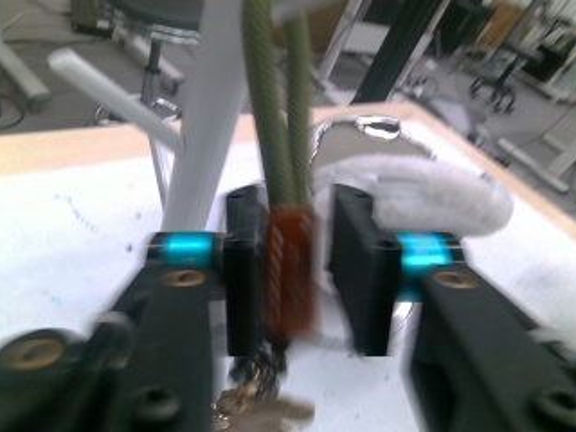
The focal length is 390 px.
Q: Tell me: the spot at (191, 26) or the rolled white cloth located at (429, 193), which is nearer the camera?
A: rolled white cloth located at (429, 193)
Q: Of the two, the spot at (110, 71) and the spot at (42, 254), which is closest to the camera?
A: spot at (42, 254)
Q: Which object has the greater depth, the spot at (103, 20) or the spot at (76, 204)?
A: spot at (103, 20)
